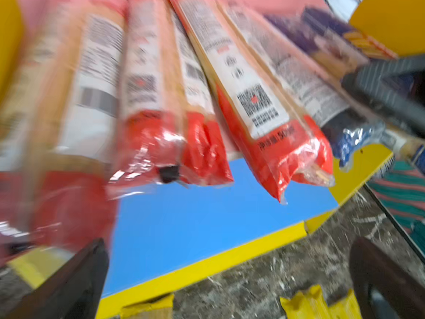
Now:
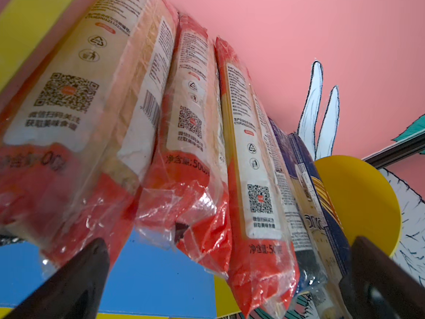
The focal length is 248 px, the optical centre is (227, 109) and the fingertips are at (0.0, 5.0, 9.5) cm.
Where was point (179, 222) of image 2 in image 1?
[160, 167]
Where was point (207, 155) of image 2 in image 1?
[163, 100]
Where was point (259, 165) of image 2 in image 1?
[244, 71]
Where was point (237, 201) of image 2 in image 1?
[235, 115]
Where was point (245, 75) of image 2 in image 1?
out of view
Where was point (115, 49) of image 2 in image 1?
[39, 75]
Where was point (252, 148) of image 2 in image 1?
[230, 61]
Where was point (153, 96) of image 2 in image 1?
[92, 87]
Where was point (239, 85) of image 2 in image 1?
[198, 13]
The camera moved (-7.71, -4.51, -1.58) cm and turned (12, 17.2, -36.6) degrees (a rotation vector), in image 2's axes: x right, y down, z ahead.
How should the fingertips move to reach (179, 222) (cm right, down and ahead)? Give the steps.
In image 1: (160, 167)
Lens distortion: small
Without the rotation = (160, 167) rotated by (-12, -17.2, 36.6) degrees = (22, 145)
Parallax in x = 22 − 179 = -157 px
Pixels from centre = 22 − 227 = -205 px
Depth = (focal length × move right − pixels from centre × move ahead) ÷ parallax = (248 × (-7.71) − (-205) × (-1.58)) ÷ (-157) = (-1912.08 − 323.9) ÷ (-157) = -2235.98 ÷ (-157) = 14.2 cm
Right of the camera ≈ -2.7 cm
Down from the camera ≈ 6.1 cm
Offset = (right, down, depth) − fingertips = (-2.7, 6.1, 14.2) − (0.0, 5.0, 9.5) = (-2.7, 1.1, 4.7) cm
If I closed now, would that point be between the fingertips? no
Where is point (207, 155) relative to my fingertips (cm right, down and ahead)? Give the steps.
In image 1: (163, 100)
Lens distortion: small
Without the rotation = (163, 100) rotated by (-12, -17.2, 36.6) degrees = (84, 85)
Parallax in x = 84 − 207 = -123 px
Pixels from centre = 84 − 227 = -143 px
Depth = (focal length × move right − pixels from centre × move ahead) ÷ parallax = (248 × (-7.71) − (-143) × (-1.58)) ÷ (-123) = (-1912.08 − 225.94) ÷ (-123) = -2138.02 ÷ (-123) = 17.4 cm
Right of the camera ≈ -1.4 cm
Down from the camera ≈ 3.0 cm
Offset = (right, down, depth) − fingertips = (-1.4, 3.0, 17.4) − (0.0, 5.0, 9.5) = (-1.4, -2.0, 7.9) cm
If I closed now, would that point be between the fingertips? no
